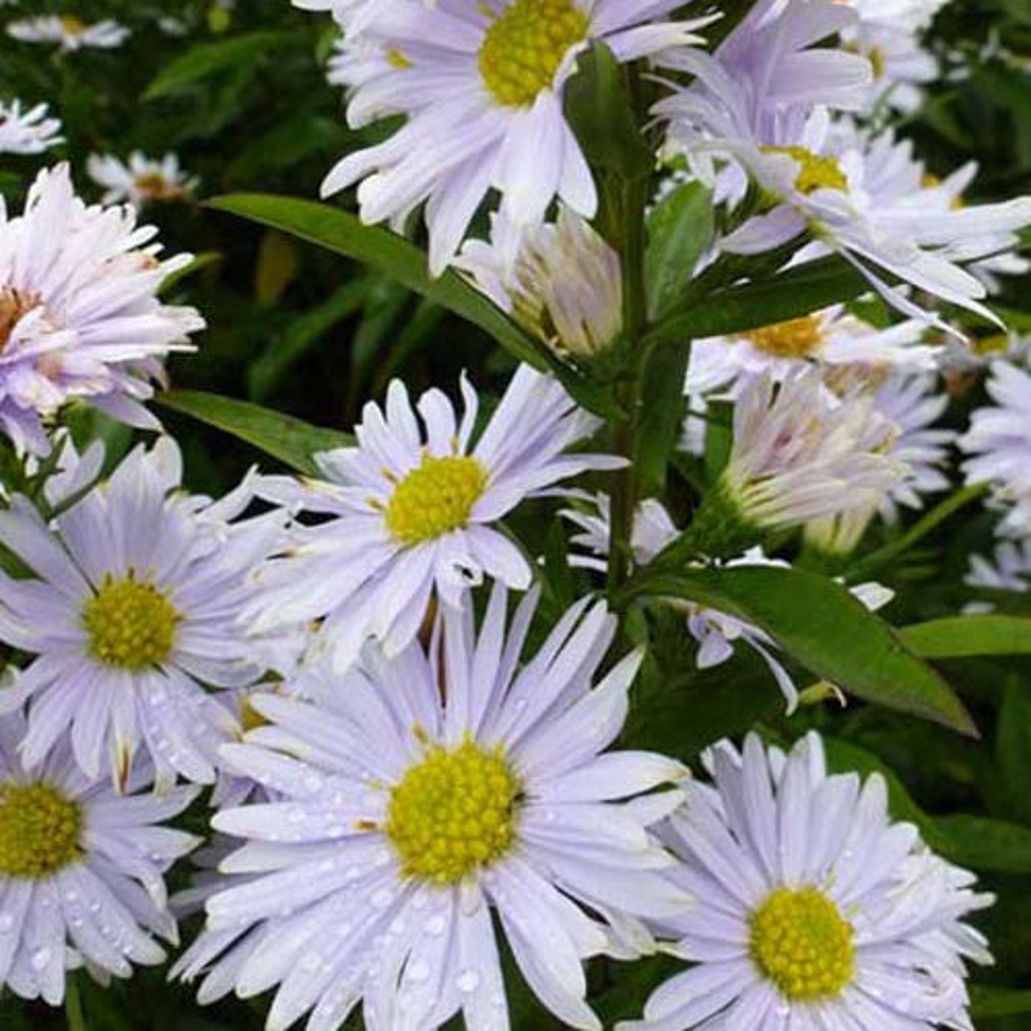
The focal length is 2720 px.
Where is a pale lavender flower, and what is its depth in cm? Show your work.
Position in the image: (419, 510)
Edges: (258, 625), (568, 398)
Apparent span = sqrt((568 - 258)^2 + (625 - 398)^2) = 384 px
Physical span ≈ 2.8 cm
Distance = focal length * physical span / apparent span = 2720 * 2.8 / 384 = 19.8 cm
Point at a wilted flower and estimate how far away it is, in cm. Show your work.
Position in the image: (553, 281)
Edges: (471, 240), (621, 326)
Apparent span = sqrt((621 - 471)^2 + (326 - 240)^2) = 173 px
Physical span ≈ 1.2 cm
Distance = focal length * physical span / apparent span = 2720 * 1.2 / 173 = 18.9 cm
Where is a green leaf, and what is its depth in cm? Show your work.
Position in the image: (407, 273)
Edges: (217, 198), (613, 413)
Apparent span = sqrt((613 - 217)^2 + (413 - 198)^2) = 451 px
Physical span ≈ 3.3 cm
Distance = focal length * physical span / apparent span = 2720 * 3.3 / 451 = 19.9 cm
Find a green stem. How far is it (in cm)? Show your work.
Position in the image: (634, 380)
Edges: (617, 586), (638, 178)
Apparent span = sqrt((638 - 617)^2 + (586 - 178)^2) = 409 px
Physical span ≈ 2.9 cm
Distance = focal length * physical span / apparent span = 2720 * 2.9 / 409 = 19.3 cm
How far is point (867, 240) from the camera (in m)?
0.174
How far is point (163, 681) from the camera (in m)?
0.213
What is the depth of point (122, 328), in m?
0.205
